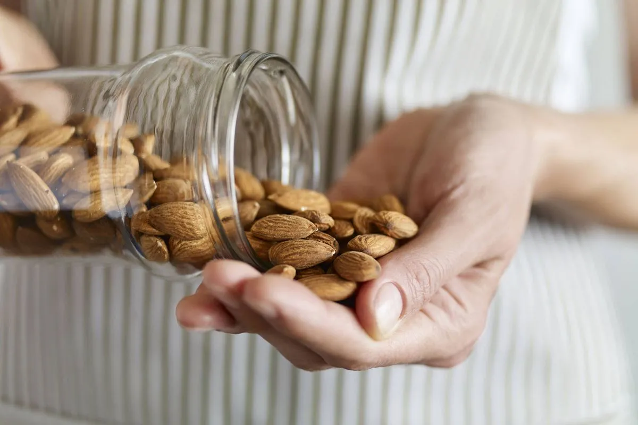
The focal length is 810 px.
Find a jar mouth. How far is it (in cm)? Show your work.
Location: (283, 127)
Edge pixels: (248, 262), (273, 54)
Apparent span = sqrt((273 - 248)**2 + (262 - 54)**2) = 209 px
True span ~ 7.7 cm
Depth = focal length * true span / apparent span = 810 * 7.7 / 209 = 29.8 cm
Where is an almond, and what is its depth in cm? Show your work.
Location: (102, 173)
Edge pixels: (61, 181), (138, 167)
Apparent span = sqrt((138 - 61)**2 + (181 - 167)**2) = 78 px
True span ~ 2.3 cm
Depth = focal length * true span / apparent span = 810 * 2.3 / 78 = 23.9 cm
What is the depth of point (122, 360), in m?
0.353
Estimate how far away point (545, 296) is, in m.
0.352
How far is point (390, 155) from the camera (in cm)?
33.5
